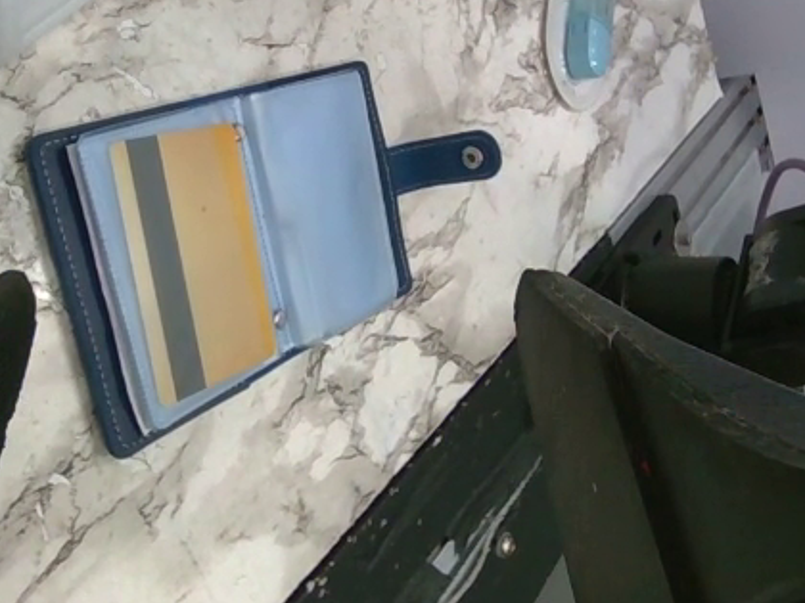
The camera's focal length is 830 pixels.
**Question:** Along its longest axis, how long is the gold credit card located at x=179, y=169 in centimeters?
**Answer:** 8.5

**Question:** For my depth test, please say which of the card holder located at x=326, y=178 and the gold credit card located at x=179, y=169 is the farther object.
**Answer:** card holder

